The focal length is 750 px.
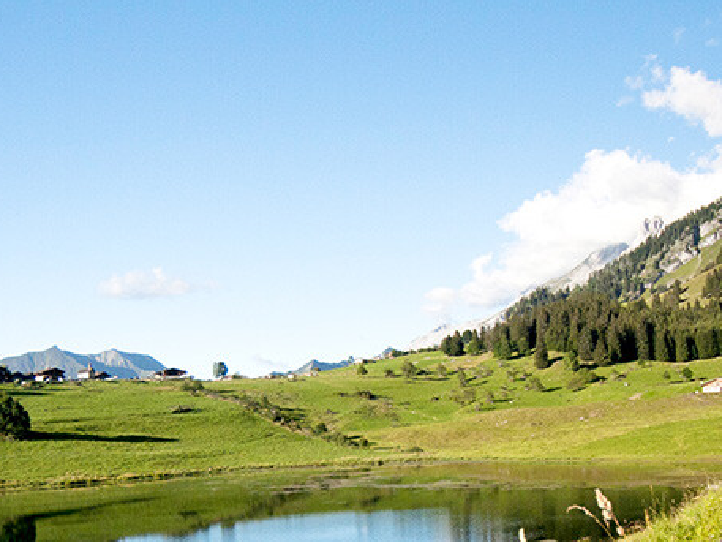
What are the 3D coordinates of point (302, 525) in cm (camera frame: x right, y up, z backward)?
(-321, -1429, -4125)

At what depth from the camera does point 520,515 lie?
122 ft

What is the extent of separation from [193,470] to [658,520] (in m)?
63.5

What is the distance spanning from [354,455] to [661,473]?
123 ft

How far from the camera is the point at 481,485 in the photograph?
168 feet

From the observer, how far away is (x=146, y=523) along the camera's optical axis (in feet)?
146

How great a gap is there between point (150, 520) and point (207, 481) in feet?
68.2

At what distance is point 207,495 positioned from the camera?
5595 cm

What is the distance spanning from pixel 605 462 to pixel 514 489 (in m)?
13.9

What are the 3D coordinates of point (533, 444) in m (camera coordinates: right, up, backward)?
(16.84, -17.05, -71.64)

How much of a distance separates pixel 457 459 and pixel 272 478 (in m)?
18.6

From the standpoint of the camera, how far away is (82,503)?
176 feet

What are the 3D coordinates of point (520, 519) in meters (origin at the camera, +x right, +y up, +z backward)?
(7.95, -12.35, -36.27)

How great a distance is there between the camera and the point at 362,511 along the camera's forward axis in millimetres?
44263

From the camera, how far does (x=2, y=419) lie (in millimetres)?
79554

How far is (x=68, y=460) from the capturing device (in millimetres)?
72205

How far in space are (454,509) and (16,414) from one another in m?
56.5

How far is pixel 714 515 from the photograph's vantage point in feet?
37.6
